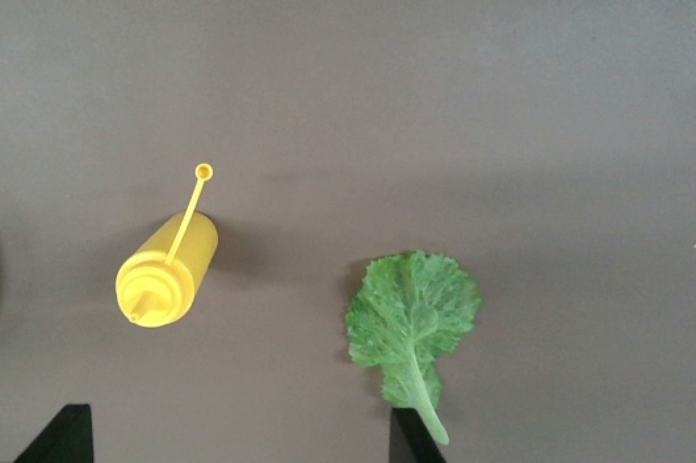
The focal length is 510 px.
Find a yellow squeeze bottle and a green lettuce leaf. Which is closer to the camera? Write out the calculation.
Yellow squeeze bottle: at (158, 281), depth: about 29.2 cm
Green lettuce leaf: at (411, 311), depth: about 43.8 cm
Depths: 29.2 < 43.8
Answer: yellow squeeze bottle
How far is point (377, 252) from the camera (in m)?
0.446
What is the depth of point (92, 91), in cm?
41.2
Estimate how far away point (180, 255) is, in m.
0.314
